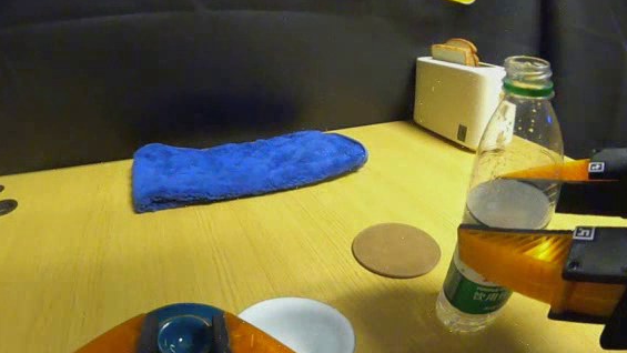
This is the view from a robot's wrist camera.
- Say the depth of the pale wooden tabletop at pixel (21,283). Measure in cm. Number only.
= 24.6
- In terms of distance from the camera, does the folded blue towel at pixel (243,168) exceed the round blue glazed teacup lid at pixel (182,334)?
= yep
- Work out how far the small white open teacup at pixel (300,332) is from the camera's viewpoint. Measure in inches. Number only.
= 8.7
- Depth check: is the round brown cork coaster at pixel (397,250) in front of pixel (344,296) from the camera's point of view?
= nope
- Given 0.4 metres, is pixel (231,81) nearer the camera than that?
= nope
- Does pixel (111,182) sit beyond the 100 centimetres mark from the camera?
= nope
